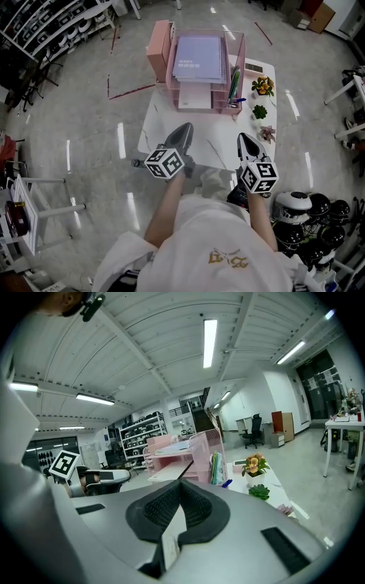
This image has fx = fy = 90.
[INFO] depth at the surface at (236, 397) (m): 3.70
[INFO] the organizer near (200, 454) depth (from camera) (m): 0.33
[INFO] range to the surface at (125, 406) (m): 3.15
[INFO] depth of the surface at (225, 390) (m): 3.78
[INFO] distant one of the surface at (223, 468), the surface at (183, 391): surface at (183, 391)
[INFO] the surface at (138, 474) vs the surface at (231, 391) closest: surface at (138, 474)
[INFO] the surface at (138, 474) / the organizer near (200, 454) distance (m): 3.20
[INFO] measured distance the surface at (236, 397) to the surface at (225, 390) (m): 0.65
